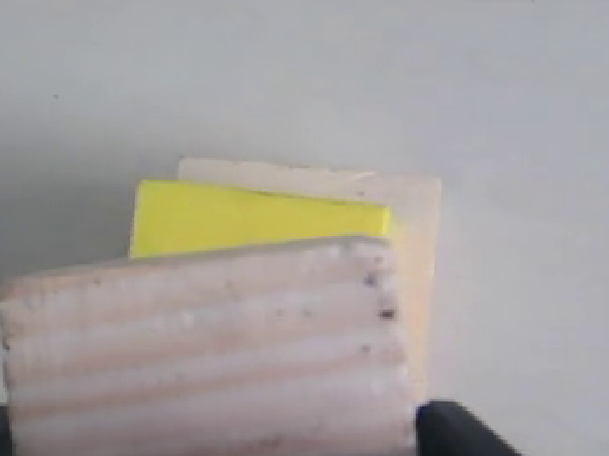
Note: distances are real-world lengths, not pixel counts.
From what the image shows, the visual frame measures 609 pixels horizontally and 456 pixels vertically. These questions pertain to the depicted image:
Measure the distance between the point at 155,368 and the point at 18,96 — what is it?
0.980 ft

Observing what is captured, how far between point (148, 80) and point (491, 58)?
13.8 cm

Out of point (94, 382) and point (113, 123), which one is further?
point (113, 123)

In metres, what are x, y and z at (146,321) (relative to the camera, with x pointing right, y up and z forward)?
(-0.019, -0.011, 0.100)

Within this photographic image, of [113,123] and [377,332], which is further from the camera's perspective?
[113,123]

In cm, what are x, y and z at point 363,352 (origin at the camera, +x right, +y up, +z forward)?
(0.7, -1.4, 10.0)

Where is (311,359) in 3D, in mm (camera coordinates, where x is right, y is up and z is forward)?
(1, -15, 100)

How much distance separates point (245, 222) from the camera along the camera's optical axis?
0.20 metres

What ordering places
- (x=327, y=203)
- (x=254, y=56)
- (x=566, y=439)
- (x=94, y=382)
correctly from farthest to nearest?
(x=254, y=56) → (x=566, y=439) → (x=327, y=203) → (x=94, y=382)

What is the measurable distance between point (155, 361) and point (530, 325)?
0.25 m

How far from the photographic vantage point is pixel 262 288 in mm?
101

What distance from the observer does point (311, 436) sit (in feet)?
0.33

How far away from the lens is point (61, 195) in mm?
361

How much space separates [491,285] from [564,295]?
0.99 inches

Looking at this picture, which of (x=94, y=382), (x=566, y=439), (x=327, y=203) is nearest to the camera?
(x=94, y=382)

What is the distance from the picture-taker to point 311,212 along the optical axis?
200mm

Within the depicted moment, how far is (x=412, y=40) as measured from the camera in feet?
1.12

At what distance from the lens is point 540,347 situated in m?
0.33

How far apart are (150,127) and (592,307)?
18.5cm

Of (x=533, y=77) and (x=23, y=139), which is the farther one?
(x=23, y=139)

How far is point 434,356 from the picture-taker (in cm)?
33.1

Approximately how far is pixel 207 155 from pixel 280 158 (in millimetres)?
31

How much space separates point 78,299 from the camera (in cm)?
10.0
